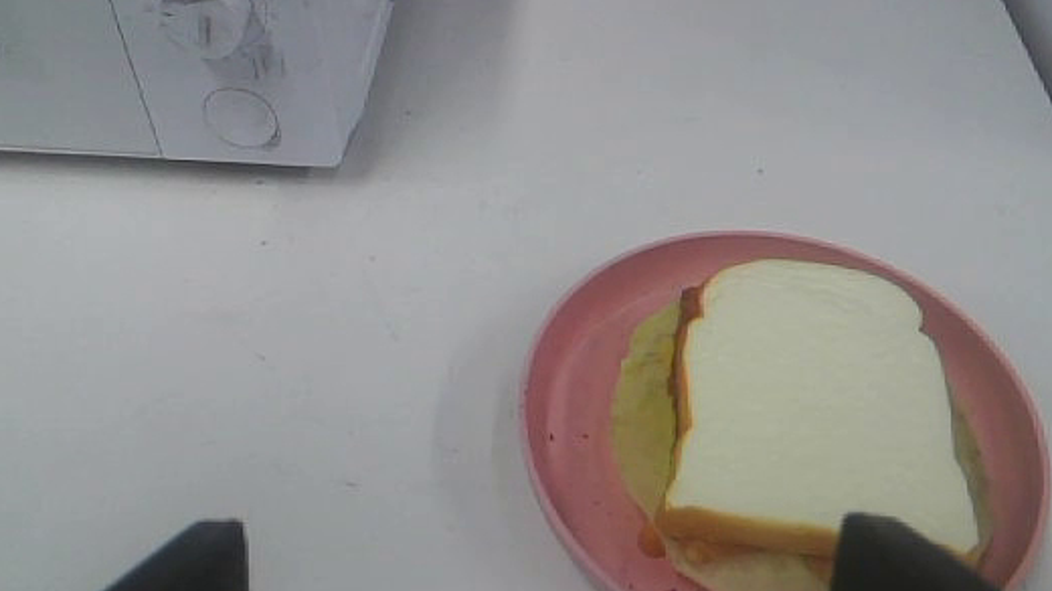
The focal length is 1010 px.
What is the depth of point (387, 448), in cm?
42.6
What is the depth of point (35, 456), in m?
0.422
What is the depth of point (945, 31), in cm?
65.4
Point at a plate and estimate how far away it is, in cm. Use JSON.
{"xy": [583, 341], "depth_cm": 45.1}
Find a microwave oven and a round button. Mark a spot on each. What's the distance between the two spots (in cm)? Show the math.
Microwave oven: at (179, 21), depth ≈ 44.7 cm
Round button: at (241, 118), depth ≈ 50.5 cm
Gap in the image plane ≈ 3.2 cm
Depth gap = 50.5 - 44.7 = 5.8 cm
Straight-line distance = √(gap in the image plane² + depth gap²) = √(3.2² + 5.8²) = 6.6 cm
